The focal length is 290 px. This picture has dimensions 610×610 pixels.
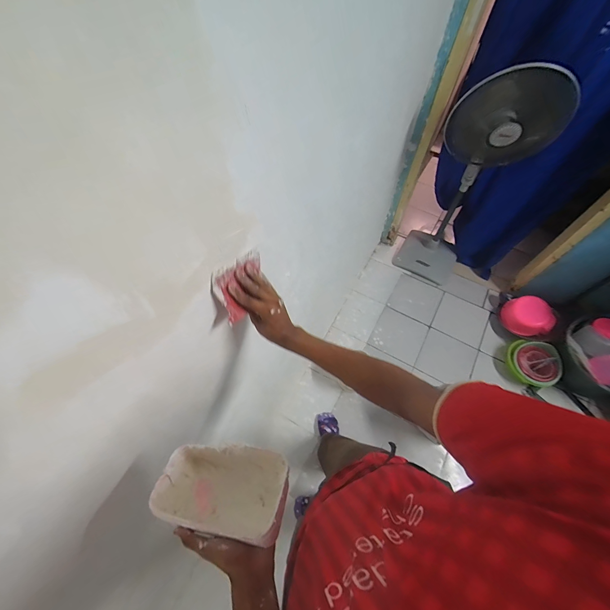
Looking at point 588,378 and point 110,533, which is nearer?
point 110,533

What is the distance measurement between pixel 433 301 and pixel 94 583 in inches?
80.71

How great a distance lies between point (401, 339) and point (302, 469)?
90.0cm

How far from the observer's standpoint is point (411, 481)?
0.458 m

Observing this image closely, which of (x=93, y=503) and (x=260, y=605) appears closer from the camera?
(x=260, y=605)

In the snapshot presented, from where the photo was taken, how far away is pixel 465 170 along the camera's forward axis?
1536 millimetres

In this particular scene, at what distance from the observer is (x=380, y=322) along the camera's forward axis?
177.9cm

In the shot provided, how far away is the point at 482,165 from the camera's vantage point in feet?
4.686

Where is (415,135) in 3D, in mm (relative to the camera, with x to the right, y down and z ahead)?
(543, -833, 1452)

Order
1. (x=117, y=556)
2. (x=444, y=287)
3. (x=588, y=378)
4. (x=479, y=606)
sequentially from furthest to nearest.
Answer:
(x=444, y=287)
(x=588, y=378)
(x=117, y=556)
(x=479, y=606)

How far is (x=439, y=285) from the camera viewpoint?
6.366 feet

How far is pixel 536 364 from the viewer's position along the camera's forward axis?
1601 mm

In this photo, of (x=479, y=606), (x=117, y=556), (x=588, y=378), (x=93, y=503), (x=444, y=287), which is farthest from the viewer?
(x=444, y=287)

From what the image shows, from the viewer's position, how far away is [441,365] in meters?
1.698

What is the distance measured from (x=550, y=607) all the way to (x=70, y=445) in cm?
51.2

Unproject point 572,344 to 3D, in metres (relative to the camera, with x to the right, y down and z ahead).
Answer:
(1.366, 0.203, 1.506)

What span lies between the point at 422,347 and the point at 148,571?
5.479ft

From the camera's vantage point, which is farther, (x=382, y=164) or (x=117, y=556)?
(x=382, y=164)

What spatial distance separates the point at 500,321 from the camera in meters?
1.845

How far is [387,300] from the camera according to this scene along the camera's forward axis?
1914 millimetres

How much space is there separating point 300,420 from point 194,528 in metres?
1.162

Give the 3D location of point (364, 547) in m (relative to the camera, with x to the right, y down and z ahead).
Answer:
(0.067, 0.273, 0.333)

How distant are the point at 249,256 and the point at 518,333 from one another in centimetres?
191.5
